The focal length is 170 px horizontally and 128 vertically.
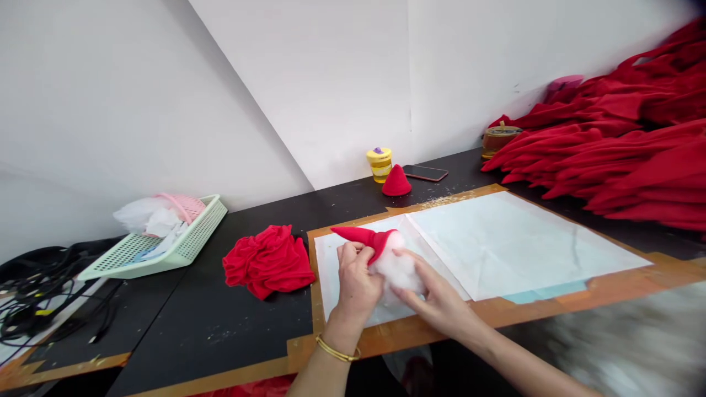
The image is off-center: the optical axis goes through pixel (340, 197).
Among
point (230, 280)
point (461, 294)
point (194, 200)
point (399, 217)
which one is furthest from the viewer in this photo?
point (194, 200)

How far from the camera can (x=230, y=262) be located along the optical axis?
0.35 meters

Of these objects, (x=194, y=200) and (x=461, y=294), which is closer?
(x=461, y=294)

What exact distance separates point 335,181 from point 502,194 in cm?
51.5

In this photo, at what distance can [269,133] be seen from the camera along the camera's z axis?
0.53 metres

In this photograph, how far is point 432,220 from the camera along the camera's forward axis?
0.43 meters

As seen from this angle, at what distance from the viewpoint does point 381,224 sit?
464 mm

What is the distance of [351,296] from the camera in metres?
0.24

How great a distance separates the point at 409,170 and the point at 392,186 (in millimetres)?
272

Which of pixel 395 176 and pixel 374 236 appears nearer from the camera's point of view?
pixel 374 236

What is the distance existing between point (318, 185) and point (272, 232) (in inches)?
14.66

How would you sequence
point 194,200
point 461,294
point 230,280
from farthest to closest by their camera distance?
1. point 194,200
2. point 230,280
3. point 461,294

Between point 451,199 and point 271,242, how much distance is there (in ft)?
1.59

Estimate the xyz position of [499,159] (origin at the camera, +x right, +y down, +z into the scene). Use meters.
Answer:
(0.465, -0.149, 0.507)

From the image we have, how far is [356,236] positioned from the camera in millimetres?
321

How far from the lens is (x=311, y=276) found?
37.5 cm

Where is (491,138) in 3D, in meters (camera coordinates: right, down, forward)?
(0.474, -0.248, 0.545)

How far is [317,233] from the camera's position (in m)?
0.50

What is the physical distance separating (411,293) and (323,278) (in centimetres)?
20.8

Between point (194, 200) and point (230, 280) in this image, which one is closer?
point (230, 280)

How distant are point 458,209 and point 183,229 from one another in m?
0.79

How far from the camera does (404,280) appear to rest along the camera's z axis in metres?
0.24

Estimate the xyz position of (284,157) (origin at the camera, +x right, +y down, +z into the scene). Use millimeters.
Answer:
(-194, -184, 592)
